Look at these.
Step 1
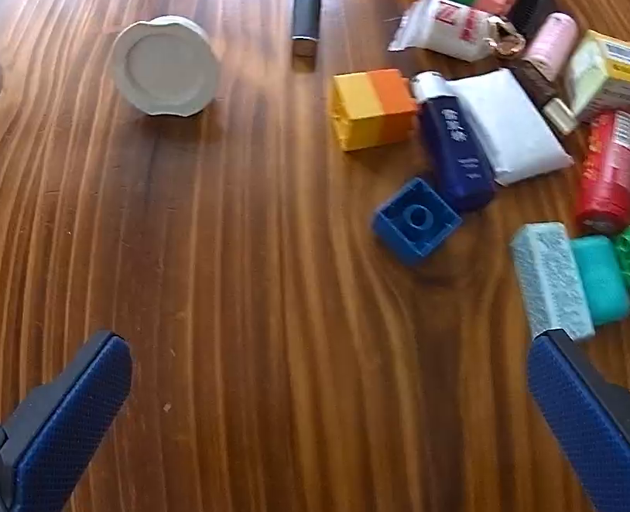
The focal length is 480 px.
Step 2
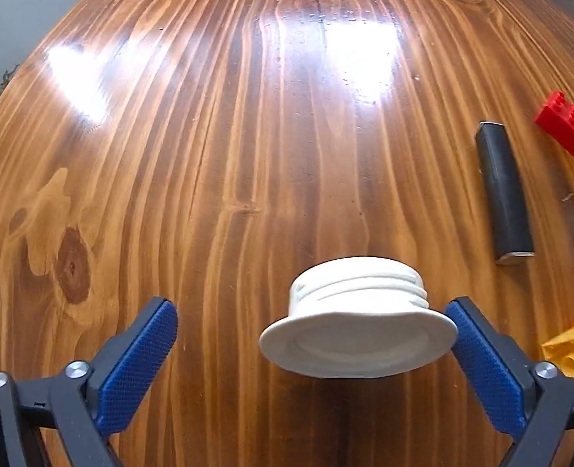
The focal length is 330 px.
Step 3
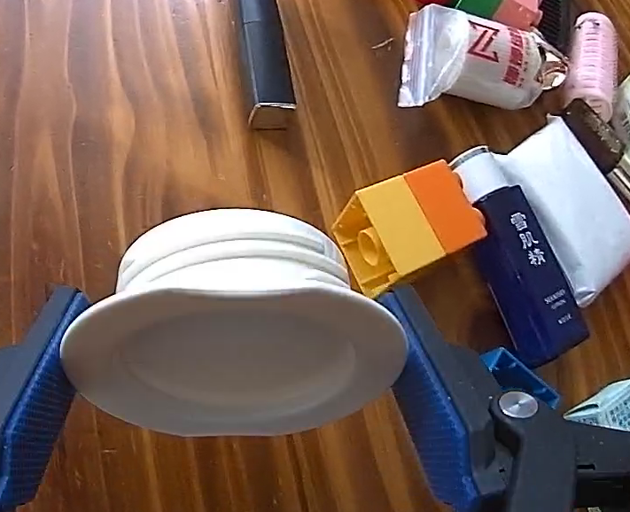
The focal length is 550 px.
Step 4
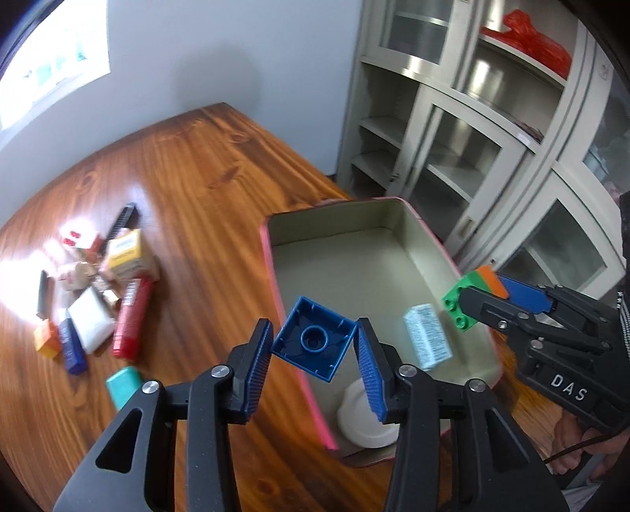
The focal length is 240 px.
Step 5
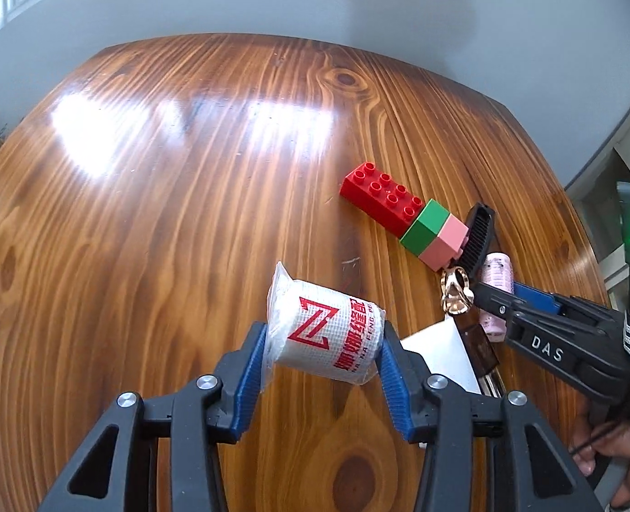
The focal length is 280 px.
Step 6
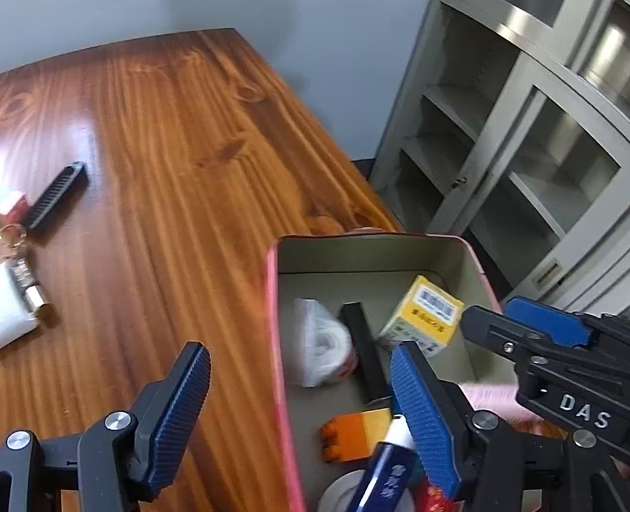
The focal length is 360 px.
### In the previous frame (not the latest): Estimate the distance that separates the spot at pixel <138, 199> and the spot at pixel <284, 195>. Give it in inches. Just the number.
4.7

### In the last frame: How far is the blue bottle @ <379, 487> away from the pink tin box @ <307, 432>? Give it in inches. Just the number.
2.8

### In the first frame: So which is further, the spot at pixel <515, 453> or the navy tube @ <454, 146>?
navy tube @ <454, 146>

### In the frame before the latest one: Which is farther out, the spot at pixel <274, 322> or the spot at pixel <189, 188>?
spot at pixel <189, 188>

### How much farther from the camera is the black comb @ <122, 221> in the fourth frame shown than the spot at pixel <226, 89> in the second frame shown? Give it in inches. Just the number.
2.9

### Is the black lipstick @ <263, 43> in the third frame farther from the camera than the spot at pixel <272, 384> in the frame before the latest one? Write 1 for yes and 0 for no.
1

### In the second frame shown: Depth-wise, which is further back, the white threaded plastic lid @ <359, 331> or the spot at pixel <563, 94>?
spot at pixel <563, 94>

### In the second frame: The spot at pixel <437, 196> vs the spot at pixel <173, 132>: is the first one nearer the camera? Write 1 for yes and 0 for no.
1

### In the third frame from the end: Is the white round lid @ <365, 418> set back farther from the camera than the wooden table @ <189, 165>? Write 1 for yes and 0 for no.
0

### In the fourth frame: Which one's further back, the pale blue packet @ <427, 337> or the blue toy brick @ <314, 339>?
pale blue packet

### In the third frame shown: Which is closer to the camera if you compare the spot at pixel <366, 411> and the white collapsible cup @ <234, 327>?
white collapsible cup @ <234, 327>

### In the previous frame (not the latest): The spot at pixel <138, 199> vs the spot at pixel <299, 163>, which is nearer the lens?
spot at pixel <138, 199>

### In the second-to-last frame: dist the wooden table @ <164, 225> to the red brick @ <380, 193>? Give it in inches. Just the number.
6.5

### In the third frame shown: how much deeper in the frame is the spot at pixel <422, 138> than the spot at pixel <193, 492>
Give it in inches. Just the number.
2.7

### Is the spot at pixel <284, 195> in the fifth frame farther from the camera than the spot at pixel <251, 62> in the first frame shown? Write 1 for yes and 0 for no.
0

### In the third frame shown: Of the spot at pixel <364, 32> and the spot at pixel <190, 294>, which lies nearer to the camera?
spot at pixel <190, 294>

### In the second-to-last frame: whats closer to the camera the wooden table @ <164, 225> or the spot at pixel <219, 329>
spot at pixel <219, 329>

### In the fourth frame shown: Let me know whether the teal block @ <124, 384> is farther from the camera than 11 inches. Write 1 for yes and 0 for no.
0

